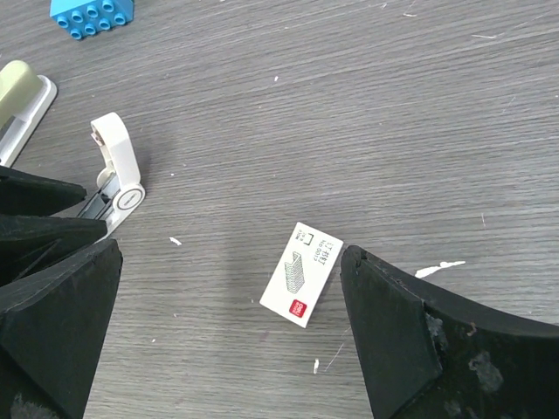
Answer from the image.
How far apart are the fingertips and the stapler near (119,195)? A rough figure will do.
Roughly 14 cm.
